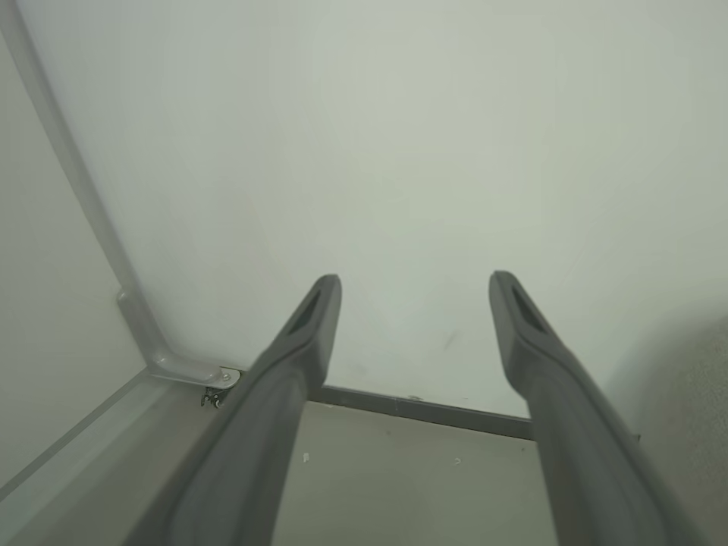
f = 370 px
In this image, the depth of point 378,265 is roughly 53.6 centimetres.
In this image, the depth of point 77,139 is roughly 62.4 centimetres.
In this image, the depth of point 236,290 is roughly 67.0 centimetres.
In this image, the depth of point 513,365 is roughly 8.5 centimetres.
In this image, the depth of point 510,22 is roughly 33.7 centimetres.
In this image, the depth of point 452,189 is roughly 44.0 centimetres.
